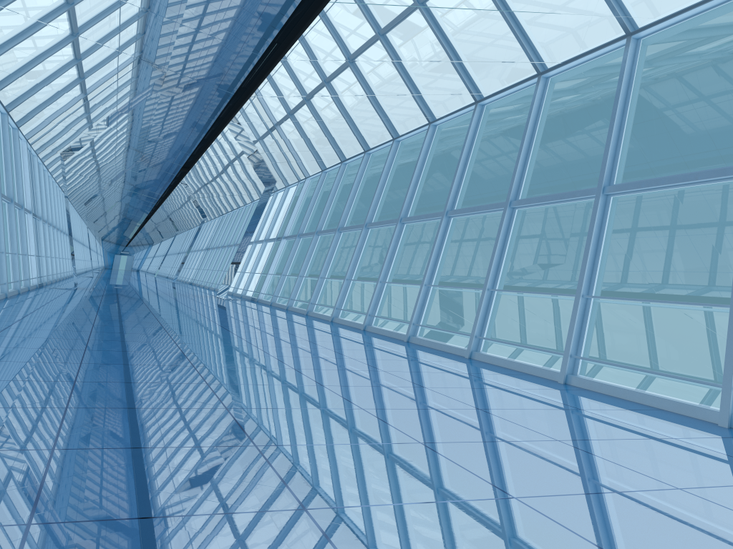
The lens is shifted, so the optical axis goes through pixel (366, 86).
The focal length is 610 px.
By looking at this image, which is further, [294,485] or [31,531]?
[294,485]

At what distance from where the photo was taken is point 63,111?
1402 centimetres

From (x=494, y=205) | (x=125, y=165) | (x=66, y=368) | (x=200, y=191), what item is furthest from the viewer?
(x=200, y=191)

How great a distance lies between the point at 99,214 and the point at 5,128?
29.5 m

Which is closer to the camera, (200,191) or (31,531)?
(31,531)

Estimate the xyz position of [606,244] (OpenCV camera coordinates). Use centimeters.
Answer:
(1782, 1181, 4496)

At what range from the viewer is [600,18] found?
300 inches

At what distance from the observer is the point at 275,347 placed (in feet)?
26.3

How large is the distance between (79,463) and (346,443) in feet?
4.73

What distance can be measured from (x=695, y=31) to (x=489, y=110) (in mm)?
22797

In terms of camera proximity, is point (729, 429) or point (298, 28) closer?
point (729, 429)

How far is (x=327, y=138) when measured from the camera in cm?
1435

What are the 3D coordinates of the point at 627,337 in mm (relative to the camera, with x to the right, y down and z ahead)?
(18741, 18064, 43531)

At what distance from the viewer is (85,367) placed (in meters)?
5.38

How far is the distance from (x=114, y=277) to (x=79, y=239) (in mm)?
4735

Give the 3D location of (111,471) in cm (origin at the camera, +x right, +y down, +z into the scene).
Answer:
(-115, 174, 273)

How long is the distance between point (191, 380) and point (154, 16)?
428 centimetres

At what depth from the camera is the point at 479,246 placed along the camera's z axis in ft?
125

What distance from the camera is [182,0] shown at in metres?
6.86

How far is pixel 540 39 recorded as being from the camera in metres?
8.24

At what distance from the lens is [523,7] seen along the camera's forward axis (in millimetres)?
6896

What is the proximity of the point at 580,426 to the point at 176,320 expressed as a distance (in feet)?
27.2

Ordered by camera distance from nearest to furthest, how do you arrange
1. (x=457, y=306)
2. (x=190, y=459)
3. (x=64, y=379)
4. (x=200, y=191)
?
(x=190, y=459) < (x=64, y=379) < (x=200, y=191) < (x=457, y=306)
